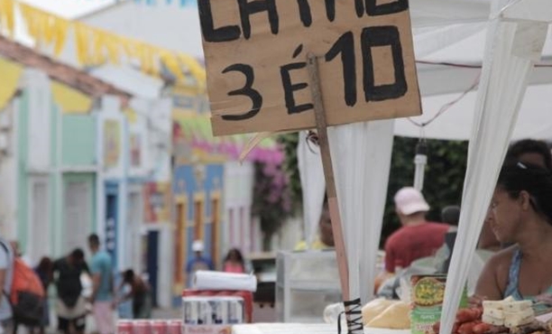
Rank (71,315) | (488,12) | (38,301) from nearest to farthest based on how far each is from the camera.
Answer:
(488,12) < (38,301) < (71,315)

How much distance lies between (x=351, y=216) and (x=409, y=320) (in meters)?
1.59

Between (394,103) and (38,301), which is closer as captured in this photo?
(394,103)

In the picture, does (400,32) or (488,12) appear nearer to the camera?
(400,32)

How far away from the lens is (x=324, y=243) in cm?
1900

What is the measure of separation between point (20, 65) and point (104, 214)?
759cm

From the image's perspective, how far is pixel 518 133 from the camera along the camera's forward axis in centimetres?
1954

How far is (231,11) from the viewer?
331 inches

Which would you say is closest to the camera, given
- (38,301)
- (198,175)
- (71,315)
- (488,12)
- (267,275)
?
(488,12)

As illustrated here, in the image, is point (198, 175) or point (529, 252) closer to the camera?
point (529, 252)

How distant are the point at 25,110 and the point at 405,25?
47383mm

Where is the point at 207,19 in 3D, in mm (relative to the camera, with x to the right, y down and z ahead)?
(-223, -476, 8414)

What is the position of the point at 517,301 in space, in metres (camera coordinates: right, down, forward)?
(0.85, 0.47, 9.16)

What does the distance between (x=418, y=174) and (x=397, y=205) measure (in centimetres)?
35

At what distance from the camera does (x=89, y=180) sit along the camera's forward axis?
62221 millimetres

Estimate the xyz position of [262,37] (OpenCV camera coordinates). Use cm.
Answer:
(-5, -42, 844)

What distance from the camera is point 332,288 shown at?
14.3 meters

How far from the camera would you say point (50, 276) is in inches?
1767

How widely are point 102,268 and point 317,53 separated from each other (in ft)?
103

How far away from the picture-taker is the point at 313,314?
14.3 metres

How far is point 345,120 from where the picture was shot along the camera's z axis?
27.6 feet

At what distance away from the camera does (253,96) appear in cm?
839

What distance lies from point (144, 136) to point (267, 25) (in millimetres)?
60130
